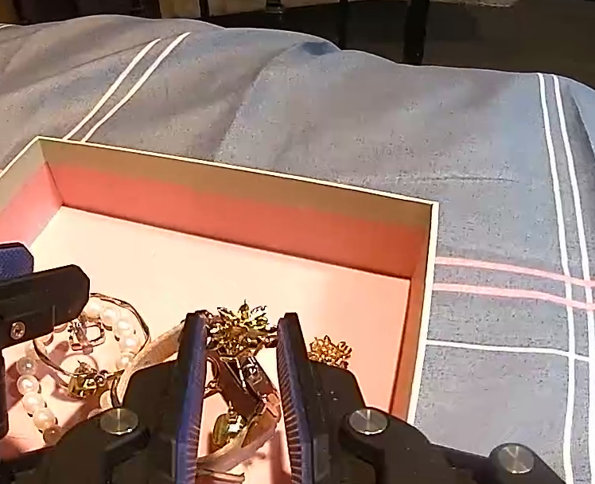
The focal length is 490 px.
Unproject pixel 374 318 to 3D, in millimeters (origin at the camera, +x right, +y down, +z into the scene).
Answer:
(34, 34, 214)

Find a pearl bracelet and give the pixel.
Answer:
(36,395)

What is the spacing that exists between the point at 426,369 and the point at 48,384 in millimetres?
161

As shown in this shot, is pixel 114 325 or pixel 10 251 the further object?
pixel 114 325

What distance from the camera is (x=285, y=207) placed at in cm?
21.5

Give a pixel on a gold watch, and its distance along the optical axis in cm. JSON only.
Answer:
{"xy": [239, 427], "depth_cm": 16.3}

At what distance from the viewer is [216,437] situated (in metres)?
0.164

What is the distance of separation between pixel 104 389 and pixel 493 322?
0.169m

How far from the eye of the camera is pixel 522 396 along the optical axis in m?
0.184

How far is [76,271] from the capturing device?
0.145 meters

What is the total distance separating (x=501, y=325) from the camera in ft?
0.684

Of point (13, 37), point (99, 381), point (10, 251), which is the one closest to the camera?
point (10, 251)

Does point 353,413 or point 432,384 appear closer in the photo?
point 353,413

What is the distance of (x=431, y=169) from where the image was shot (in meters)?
0.273

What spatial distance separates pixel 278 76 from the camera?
0.327 m

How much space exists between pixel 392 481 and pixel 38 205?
0.233m

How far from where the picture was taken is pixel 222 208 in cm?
22.6

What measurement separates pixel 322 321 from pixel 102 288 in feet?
0.344

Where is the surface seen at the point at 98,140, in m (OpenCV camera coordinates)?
(-0.127, -0.064, 0.291)
